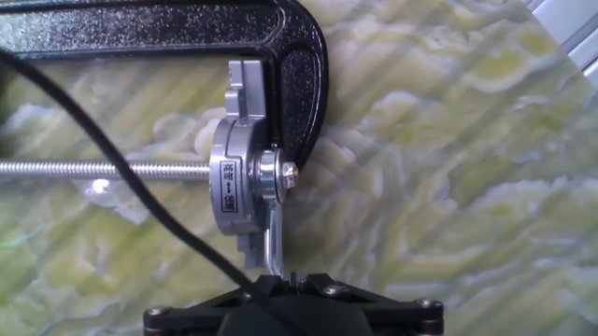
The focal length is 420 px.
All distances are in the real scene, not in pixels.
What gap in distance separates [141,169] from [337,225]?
0.153m

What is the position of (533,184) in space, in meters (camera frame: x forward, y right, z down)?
(0.313, 0.171, 0.015)

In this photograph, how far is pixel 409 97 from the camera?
1.004 ft

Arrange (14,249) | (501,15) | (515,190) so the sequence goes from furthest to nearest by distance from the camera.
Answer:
1. (14,249)
2. (515,190)
3. (501,15)

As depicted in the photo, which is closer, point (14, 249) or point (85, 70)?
point (85, 70)

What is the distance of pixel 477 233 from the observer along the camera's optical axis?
12.69 inches

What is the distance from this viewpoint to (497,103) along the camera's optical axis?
303 mm

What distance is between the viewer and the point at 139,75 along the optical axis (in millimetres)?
315

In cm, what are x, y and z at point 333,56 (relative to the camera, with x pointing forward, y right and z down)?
(30.4, 2.3, -7.8)

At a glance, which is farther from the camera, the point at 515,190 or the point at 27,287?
the point at 27,287

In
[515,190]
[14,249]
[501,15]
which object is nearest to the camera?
[501,15]

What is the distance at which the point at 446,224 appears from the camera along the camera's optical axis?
323mm

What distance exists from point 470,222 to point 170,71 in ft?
0.826

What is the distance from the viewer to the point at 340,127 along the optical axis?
0.313 metres

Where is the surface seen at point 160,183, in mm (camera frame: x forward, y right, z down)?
(331, -111, 15)

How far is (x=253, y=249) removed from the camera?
0.921 feet

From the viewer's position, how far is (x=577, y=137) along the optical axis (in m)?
0.305

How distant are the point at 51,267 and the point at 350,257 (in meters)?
0.245

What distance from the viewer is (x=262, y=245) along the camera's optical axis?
280mm

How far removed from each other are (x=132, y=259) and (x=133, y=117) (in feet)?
0.381

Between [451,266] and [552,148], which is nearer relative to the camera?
[552,148]

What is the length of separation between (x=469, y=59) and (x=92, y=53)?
26.5cm

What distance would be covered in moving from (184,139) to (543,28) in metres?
0.269
